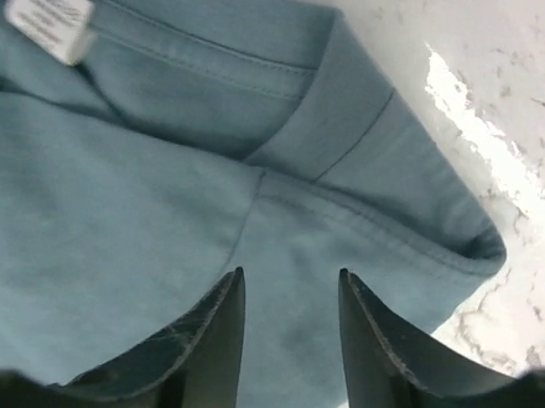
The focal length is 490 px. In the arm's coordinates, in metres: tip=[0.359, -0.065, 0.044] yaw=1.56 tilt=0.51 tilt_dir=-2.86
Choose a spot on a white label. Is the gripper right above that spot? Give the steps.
White label: at (43, 8)
Going straight down, the gripper lands at: (302, 247)
Offset right in the image ≈ -0.076 m
Offset up in the image ≈ 0.079 m
Image right, in the arm's axes = (cos(yaw), sin(yaw)) = (cos(1.56), sin(1.56)) = (0.011, 1.000)
Image up, in the arm's axes = (-sin(yaw), cos(yaw)) = (-1.000, 0.011)
Move = offset right × image right + offset up × image up = -0.076 × (0.011, 1.000) + 0.079 × (-1.000, 0.011) = (-0.080, -0.075) m
New position = tip + move = (0.359, -0.065) + (-0.080, -0.075) = (0.279, -0.140) m
Distance to move = √((-0.080)² + (-0.075)²) = 0.110 m
Lined up (within 0.02 m)? 0.110 ≥ 0.02, so no
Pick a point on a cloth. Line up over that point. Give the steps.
Cloth: at (226, 134)
Going straight down, the gripper lands at: (302, 247)
Offset right in the image ≈ -0.025 m
Offset up in the image ≈ 0.040 m
Image right, in the arm's axes = (cos(yaw), sin(yaw)) = (cos(1.56), sin(1.56)) = (0.011, 1.000)
Image up, in the arm's axes = (-sin(yaw), cos(yaw)) = (-1.000, 0.011)
Move = offset right × image right + offset up × image up = -0.025 × (0.011, 1.000) + 0.040 × (-1.000, 0.011) = (-0.040, -0.025) m
New position = tip + move = (0.359, -0.065) + (-0.040, -0.025) = (0.319, -0.090) m
Distance to move = √((-0.040)² + (-0.025)²) = 0.047 m
Lined up before moving (within 0.02 m)? 0.047 ≥ 0.02, so no
